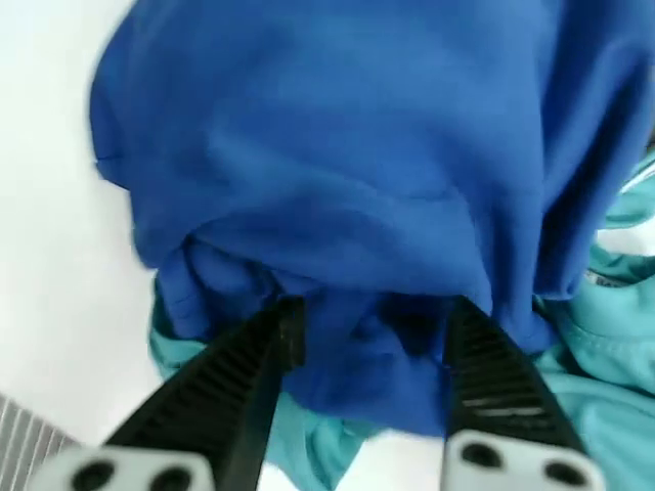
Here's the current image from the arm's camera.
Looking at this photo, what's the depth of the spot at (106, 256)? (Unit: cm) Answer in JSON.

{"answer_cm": 23.3}

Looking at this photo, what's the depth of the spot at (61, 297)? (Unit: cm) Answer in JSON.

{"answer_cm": 24.4}

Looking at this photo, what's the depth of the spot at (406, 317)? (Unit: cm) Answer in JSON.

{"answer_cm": 14.8}

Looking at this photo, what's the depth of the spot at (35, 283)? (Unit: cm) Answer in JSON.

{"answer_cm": 24.8}

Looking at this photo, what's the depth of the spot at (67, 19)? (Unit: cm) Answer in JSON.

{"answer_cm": 22.0}

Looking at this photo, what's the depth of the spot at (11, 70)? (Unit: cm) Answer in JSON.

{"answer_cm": 23.1}

